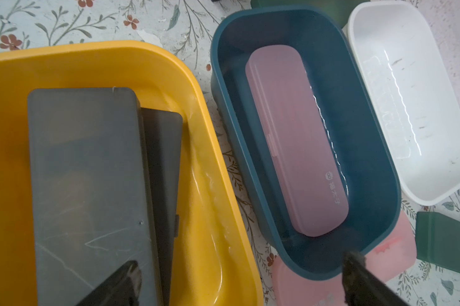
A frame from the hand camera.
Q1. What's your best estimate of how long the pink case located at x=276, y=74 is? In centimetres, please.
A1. 21.8 centimetres

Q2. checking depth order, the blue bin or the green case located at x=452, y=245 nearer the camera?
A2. The blue bin

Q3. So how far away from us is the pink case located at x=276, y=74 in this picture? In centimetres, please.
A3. 25.4 centimetres

